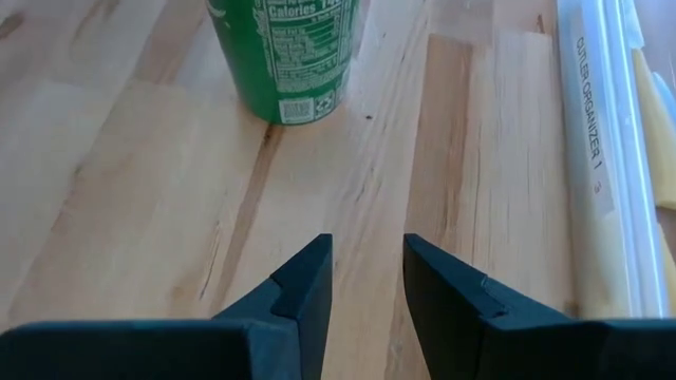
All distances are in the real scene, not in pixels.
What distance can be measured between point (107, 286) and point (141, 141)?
7.8 centimetres

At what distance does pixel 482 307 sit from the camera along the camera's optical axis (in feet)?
0.203

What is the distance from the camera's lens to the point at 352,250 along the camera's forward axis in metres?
0.177

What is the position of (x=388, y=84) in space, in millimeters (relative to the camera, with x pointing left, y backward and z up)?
(-31, -214, 66)

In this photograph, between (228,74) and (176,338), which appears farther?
(228,74)

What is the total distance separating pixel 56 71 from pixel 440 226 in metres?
0.243

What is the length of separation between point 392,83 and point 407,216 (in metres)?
0.086

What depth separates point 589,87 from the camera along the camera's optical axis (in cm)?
18.9

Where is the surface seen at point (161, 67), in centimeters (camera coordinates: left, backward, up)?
(10.9, -20.8, 7.6)

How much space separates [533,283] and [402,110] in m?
0.120

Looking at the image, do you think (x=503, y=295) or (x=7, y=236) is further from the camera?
(x=7, y=236)

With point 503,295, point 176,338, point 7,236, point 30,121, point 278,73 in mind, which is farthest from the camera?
point 30,121

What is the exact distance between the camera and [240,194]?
18.3 cm

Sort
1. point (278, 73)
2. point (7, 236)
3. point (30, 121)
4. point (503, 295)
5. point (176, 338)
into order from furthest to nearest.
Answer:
point (30, 121) → point (7, 236) → point (278, 73) → point (503, 295) → point (176, 338)

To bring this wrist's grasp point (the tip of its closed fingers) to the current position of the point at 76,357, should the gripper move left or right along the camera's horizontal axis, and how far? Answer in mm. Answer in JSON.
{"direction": "left", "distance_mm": 37}

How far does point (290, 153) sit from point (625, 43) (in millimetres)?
178

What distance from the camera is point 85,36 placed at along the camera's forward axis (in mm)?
212

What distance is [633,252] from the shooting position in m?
0.133

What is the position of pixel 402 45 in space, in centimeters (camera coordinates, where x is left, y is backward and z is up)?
(-4.3, -22.6, 9.6)

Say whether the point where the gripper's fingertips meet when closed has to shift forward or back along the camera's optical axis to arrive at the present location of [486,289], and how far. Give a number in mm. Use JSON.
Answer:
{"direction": "back", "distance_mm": 40}

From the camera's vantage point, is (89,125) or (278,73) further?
(89,125)

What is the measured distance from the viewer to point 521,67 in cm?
22.6

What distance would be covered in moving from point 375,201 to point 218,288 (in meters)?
0.092

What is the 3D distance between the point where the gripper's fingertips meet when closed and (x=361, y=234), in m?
0.071

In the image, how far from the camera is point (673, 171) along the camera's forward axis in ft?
0.634

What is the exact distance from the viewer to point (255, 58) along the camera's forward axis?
0.142 metres

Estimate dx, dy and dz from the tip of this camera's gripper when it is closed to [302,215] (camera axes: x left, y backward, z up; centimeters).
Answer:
(2.9, -7.3, 0.5)
